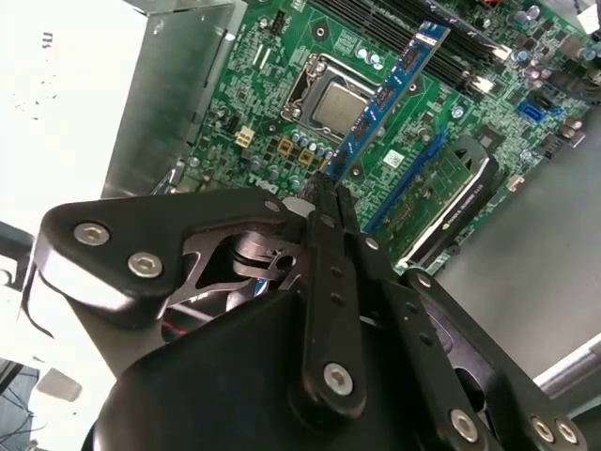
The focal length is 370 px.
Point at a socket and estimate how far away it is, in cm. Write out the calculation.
Pixel: (333, 94)
Edges: (312, 130), (346, 65)
Apparent size = √((346 − 312)² + (130 − 65)²) = 73 px
Physical size ≈ 5.0 cm
Depth = focal length × physical size ÷ apparent size = 370 × 5.0 ÷ 73 = 25.3 cm
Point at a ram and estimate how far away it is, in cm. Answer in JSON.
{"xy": [385, 94], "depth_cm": 17.4}
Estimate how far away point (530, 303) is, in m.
0.245
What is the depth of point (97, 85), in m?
0.134
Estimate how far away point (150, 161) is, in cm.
22.2
